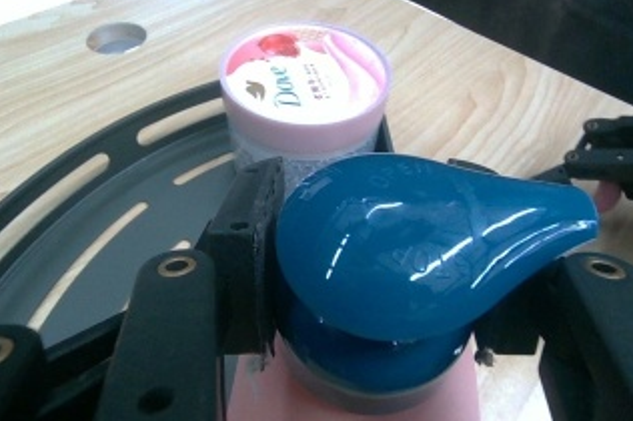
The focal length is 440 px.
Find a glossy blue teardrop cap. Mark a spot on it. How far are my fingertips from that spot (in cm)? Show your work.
Where the fingertips would meet: at (361, 209), depth ≈ 11.4 cm
Glossy blue teardrop cap: at (421, 231), depth ≈ 7.5 cm
Ahead = object depth − fingertip depth = 7.5 − 11.4 = -3.9 cm
Right of the fingertips ≈ 0.7 cm
Down from the fingertips ≈ 0.1 cm
Total distance = √(ahead² + right² + down²) = √((-3.9)² + 0.7² + 0.1²) = 4.0 cm
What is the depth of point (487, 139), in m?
0.324
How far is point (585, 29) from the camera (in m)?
1.075
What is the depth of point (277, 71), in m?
0.240
